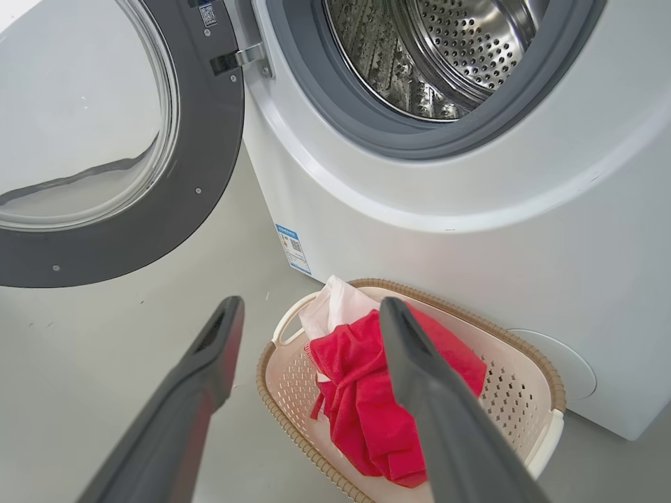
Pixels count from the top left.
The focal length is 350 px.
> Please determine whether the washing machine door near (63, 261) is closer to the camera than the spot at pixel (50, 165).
No
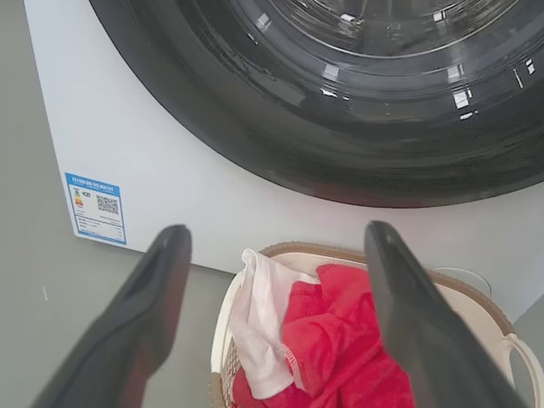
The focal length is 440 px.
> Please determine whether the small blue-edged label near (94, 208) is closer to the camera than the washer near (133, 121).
No
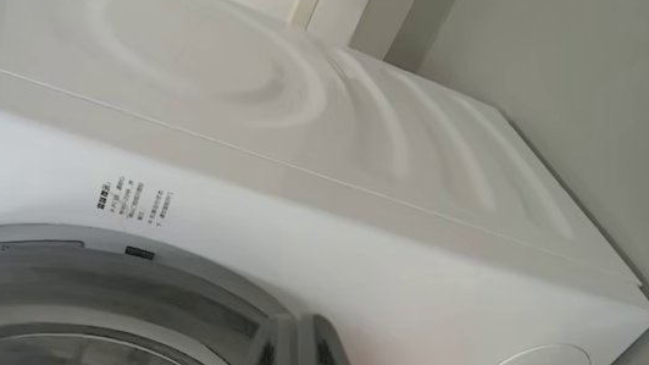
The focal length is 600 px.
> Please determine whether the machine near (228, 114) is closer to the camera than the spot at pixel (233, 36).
Yes
